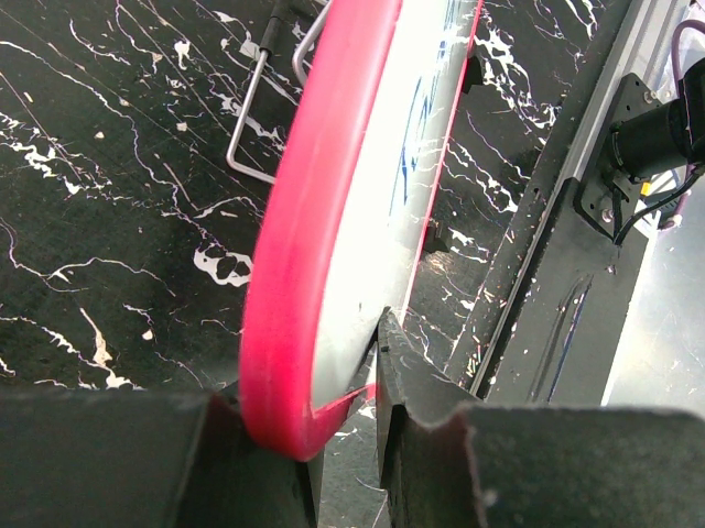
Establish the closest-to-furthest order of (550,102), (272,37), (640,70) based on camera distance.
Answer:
(272,37), (550,102), (640,70)

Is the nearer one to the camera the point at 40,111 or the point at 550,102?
the point at 40,111

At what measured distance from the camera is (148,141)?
0.271m

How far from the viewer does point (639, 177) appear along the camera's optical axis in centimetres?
44.2

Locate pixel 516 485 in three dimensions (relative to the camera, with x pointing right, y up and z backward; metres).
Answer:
(0.011, -0.015, -0.030)

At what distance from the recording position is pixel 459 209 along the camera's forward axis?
0.364m

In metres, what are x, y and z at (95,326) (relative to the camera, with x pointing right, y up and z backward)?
(-0.149, -0.034, -0.246)

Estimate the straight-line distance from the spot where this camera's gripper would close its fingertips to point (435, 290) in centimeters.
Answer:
20.5

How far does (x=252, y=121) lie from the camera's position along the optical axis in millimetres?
301

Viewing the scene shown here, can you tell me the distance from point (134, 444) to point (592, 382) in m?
0.441

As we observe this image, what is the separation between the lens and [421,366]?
0.096 metres

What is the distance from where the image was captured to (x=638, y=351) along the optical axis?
1.395 feet

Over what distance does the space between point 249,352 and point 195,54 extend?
0.963 feet

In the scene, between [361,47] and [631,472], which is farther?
[361,47]

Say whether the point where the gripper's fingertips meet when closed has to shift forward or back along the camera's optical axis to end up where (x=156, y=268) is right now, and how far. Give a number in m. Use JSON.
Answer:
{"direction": "forward", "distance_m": 0.114}

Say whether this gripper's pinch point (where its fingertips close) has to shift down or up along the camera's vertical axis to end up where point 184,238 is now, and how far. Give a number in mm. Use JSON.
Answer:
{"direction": "up", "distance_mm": 38}

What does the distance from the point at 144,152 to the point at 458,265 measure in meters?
0.246

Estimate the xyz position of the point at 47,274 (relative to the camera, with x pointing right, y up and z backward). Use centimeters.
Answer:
(-17.3, -0.4, -24.0)

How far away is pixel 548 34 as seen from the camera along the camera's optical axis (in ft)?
1.457

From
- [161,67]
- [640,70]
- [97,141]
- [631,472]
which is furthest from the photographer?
[640,70]

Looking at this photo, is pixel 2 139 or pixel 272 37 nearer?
pixel 2 139

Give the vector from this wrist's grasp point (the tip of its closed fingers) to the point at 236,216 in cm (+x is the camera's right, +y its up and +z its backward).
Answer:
(-7.7, 5.4, -13.8)

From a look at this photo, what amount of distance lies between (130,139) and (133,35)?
0.234 ft

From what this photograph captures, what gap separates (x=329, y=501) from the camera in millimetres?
286

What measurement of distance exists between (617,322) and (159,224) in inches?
16.43

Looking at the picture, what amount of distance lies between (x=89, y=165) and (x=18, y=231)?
54mm

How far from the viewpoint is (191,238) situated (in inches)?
10.78
